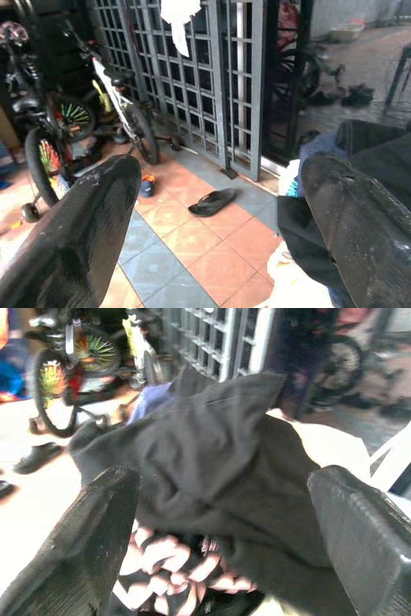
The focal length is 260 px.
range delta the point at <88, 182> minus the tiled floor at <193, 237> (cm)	-104
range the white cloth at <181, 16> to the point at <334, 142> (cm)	108
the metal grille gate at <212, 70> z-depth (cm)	120
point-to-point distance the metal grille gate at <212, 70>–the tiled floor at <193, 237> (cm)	74
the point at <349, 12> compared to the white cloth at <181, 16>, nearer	point at <349, 12>
